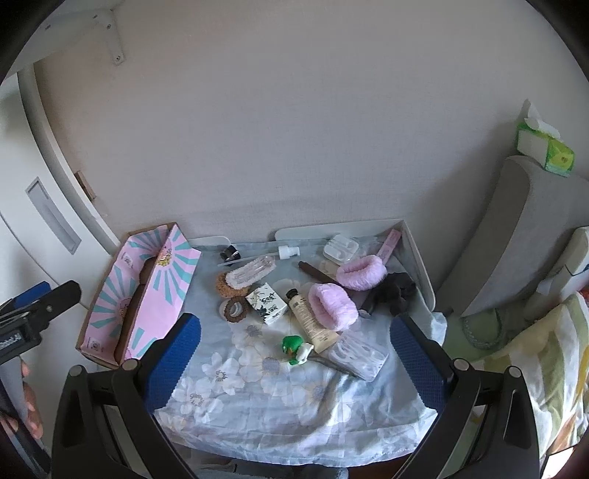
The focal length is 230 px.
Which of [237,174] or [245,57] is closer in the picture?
[245,57]

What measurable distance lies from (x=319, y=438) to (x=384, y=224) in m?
0.380

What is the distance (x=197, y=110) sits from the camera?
0.900ft

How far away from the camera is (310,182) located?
0.366 metres

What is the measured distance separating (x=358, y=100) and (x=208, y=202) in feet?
1.025

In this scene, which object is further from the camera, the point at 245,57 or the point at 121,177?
the point at 121,177

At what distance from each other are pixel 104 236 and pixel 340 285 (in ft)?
1.786

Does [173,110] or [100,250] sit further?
[100,250]

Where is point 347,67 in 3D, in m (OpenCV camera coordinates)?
(0.071, -0.233, 0.219)

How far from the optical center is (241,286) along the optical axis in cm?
37.1

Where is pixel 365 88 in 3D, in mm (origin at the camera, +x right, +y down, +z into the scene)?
(98, -213, 239)

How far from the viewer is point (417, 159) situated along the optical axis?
1.010 ft

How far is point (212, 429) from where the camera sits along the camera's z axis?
0.759 ft

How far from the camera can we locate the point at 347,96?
10.01 inches

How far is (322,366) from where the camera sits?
28.4cm

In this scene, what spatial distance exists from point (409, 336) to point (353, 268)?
26.1cm

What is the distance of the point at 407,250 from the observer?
0.372 m

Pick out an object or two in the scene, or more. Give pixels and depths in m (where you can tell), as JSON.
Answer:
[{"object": "floral cloth", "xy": [280, 398], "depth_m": 0.259}, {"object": "green toy", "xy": [293, 348], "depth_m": 0.297}, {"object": "tissue box", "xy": [545, 147]}, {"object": "clear packet", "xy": [359, 356]}, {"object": "pump bottle", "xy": [286, 252], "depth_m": 0.415}, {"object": "cream tube", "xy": [313, 324], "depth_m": 0.321}]
